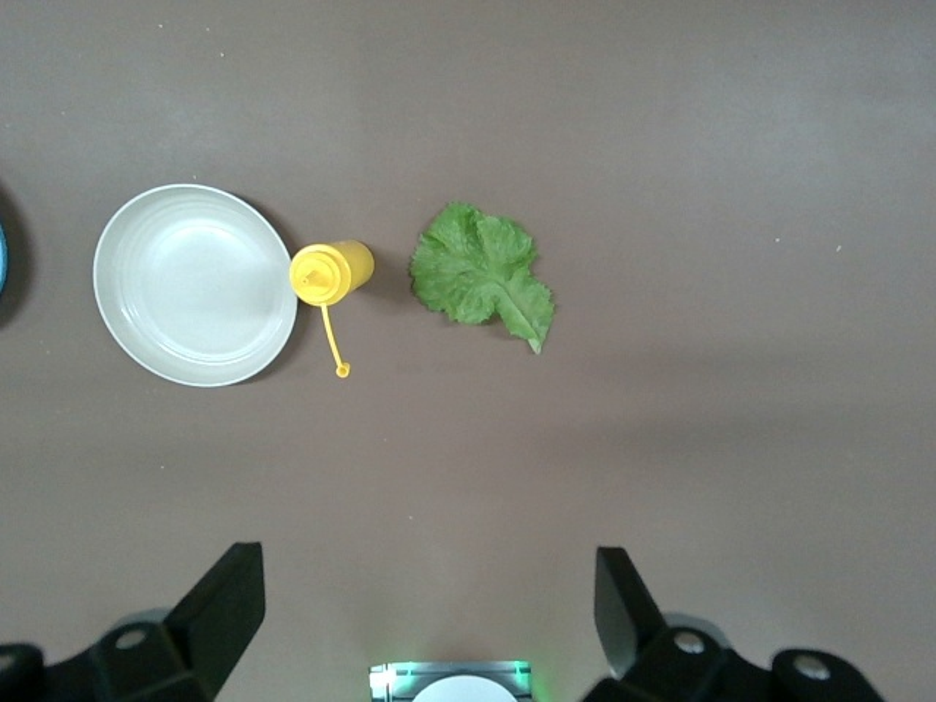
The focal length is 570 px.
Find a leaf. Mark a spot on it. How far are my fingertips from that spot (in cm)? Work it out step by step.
Where the fingertips would meet: pixel (434, 559), depth ≈ 16.4 cm
Leaf: pixel (470, 266), depth ≈ 56.1 cm
Ahead = object depth - fingertip depth = 56.1 - 16.4 = 39.7 cm
Right of the fingertips ≈ 0.9 cm
Down from the fingertips ≈ -14.5 cm
Distance = √(ahead² + right² + down²) = √(39.7² + 0.9² + (-14.5)²) = 42.3 cm
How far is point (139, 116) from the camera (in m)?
0.534
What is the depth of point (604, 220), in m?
0.562
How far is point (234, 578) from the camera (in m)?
0.132
